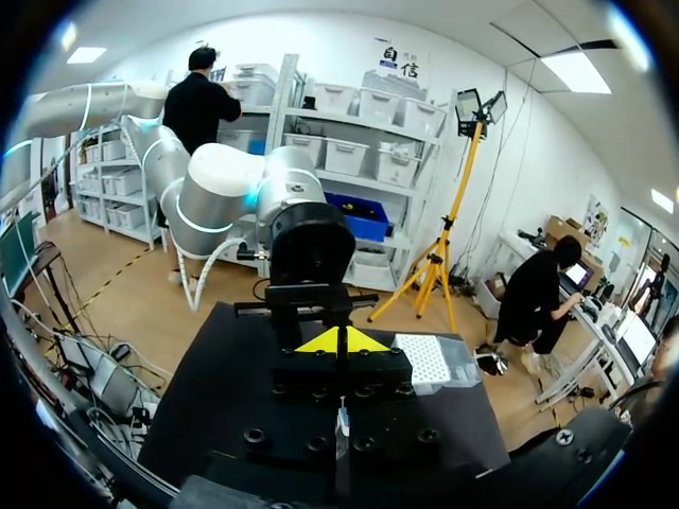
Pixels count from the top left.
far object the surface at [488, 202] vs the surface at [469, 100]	The surface at [488, 202].
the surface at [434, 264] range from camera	1.58 m.
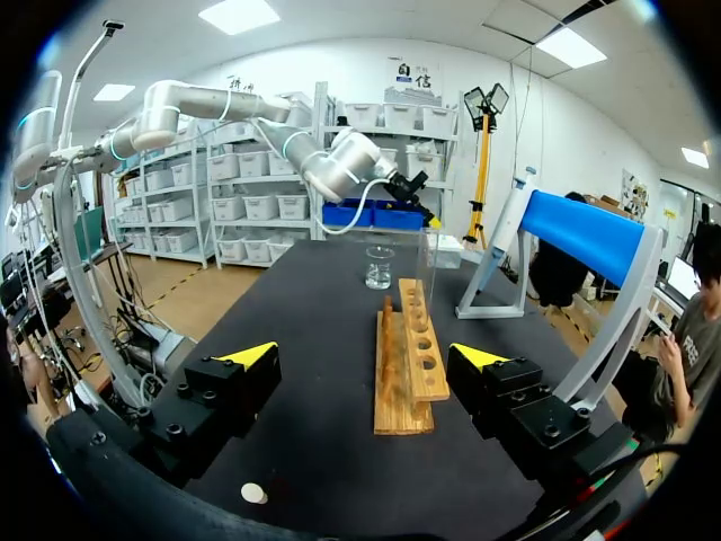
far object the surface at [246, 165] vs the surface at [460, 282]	The surface at [246, 165].
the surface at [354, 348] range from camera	0.36 m.
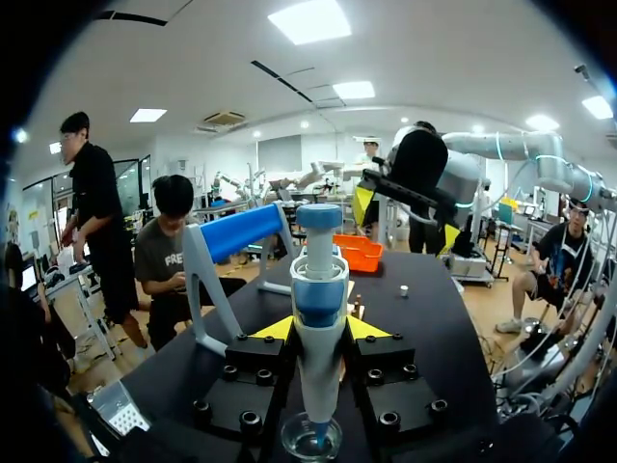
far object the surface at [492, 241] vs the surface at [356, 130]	The surface at [356, 130].
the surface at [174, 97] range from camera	1.89 m.
